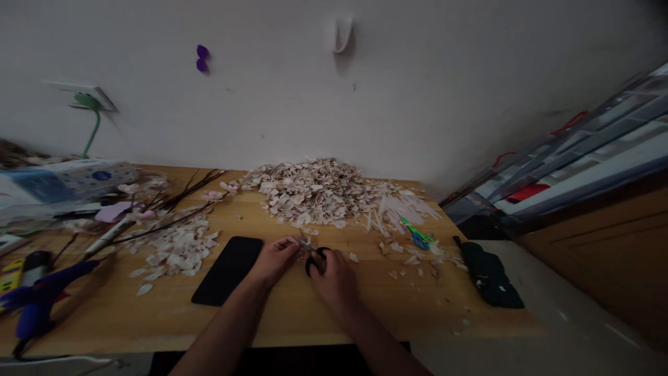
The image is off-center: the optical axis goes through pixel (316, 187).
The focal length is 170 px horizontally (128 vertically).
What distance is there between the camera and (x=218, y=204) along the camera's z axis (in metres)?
0.515

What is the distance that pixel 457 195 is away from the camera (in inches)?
28.28

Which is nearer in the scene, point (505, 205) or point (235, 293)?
point (235, 293)

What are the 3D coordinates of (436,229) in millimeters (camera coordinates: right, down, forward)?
(373, 172, 516)

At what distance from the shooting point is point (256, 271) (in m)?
0.303

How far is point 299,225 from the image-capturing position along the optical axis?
47.3 cm

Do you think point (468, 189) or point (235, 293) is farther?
point (468, 189)

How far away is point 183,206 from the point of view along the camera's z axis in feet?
1.594

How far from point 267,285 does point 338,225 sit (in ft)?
0.829

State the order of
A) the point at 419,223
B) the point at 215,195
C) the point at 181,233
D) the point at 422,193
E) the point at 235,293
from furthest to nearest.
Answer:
1. the point at 422,193
2. the point at 419,223
3. the point at 215,195
4. the point at 181,233
5. the point at 235,293

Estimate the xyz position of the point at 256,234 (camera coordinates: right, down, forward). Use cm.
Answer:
(-15.7, 16.0, 42.9)

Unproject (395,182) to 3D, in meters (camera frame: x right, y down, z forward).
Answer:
(0.333, -0.030, 0.698)

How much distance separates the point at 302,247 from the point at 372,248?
20.0 centimetres

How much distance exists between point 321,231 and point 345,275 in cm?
16.3

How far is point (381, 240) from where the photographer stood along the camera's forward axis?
1.504 feet

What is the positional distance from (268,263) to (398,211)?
0.443m

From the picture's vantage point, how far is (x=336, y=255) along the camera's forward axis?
0.357m

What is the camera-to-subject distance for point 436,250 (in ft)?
1.467

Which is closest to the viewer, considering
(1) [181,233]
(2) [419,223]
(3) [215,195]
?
(1) [181,233]

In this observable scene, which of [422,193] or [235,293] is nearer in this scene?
[235,293]

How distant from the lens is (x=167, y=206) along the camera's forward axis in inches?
18.98

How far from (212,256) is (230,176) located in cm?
37.1

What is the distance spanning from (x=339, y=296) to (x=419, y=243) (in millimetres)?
295
